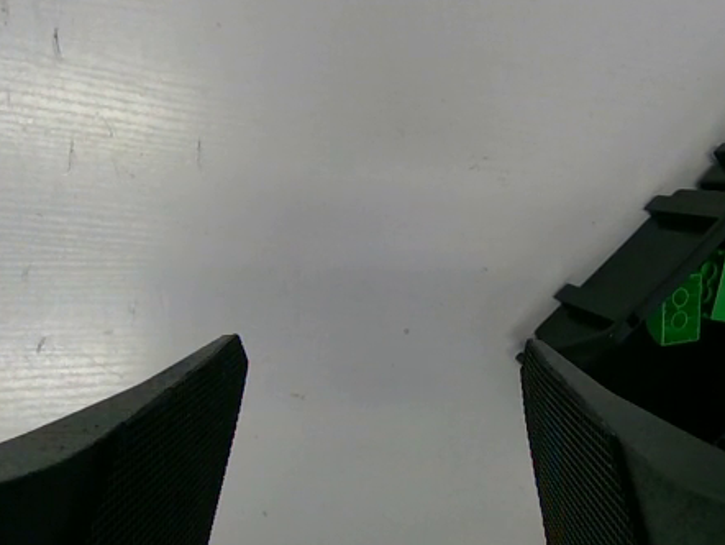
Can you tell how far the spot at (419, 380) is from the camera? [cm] 41.1 cm.
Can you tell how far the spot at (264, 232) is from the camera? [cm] 37.5 cm.
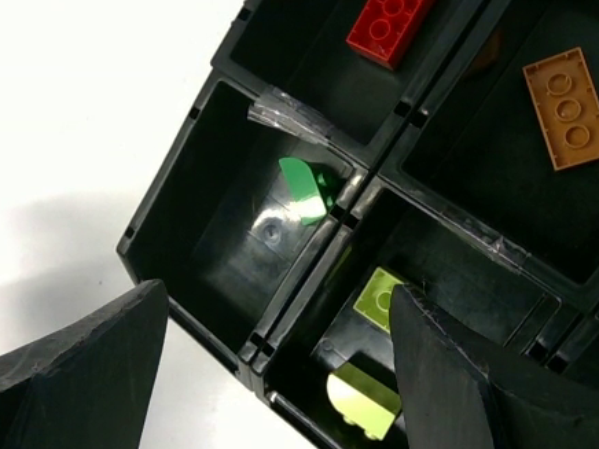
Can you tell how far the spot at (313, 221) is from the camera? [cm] 34.6 cm.
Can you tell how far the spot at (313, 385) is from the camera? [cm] 36.7 cm.
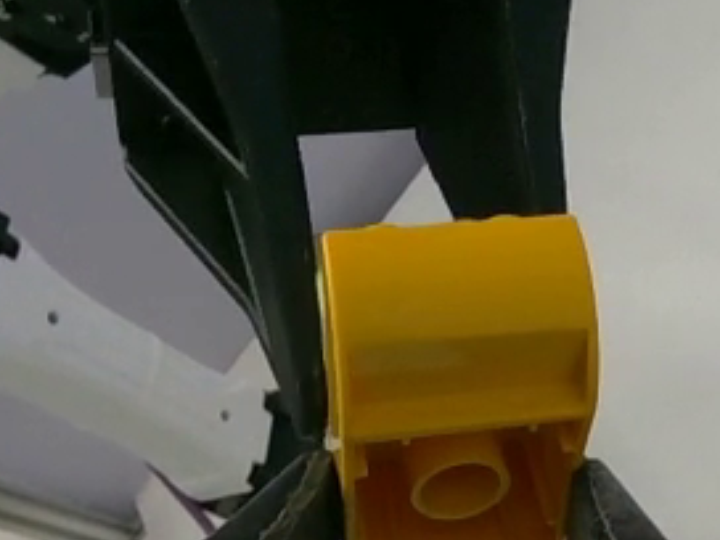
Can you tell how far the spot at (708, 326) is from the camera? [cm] 58.2 cm.
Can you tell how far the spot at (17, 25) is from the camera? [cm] 30.3 cm.
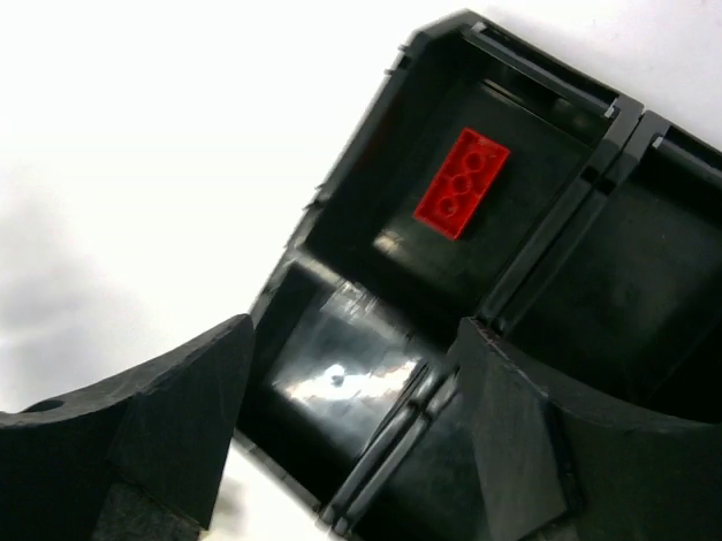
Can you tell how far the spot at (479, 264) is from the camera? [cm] 30.9 cm.
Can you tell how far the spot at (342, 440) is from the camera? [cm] 35.7 cm.
